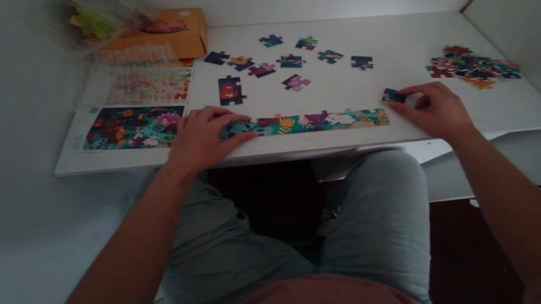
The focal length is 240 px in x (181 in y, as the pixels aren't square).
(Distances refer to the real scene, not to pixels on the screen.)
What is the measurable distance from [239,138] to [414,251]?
1.260 ft

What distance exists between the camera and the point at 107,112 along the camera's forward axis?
1.500 ft

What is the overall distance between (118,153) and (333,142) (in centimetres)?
36.6

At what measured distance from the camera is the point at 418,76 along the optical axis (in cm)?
46.7

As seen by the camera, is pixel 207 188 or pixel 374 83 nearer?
pixel 374 83

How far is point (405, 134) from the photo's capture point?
41.4cm

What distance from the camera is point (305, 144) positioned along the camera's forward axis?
410 millimetres

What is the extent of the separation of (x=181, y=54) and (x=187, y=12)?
0.430 feet

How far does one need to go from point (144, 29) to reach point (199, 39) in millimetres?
107

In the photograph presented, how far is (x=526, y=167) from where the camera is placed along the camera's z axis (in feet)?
1.444

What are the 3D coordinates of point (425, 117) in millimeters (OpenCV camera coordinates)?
(261, -78, 391)

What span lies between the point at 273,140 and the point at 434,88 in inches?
11.60

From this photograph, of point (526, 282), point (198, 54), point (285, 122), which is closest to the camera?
point (526, 282)

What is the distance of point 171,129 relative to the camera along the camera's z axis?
0.429 meters

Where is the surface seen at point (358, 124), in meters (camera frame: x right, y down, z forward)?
(0.157, -0.066, 0.420)

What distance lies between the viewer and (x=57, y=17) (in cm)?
41.4

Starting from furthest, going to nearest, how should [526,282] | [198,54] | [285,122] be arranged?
1. [198,54]
2. [285,122]
3. [526,282]

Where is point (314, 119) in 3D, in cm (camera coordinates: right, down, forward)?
(8.0, -7.9, 43.0)

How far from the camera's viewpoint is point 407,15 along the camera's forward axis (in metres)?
0.551

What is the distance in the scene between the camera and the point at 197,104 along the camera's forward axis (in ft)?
1.500

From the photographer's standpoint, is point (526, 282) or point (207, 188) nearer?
point (526, 282)

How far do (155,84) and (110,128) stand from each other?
0.451 feet
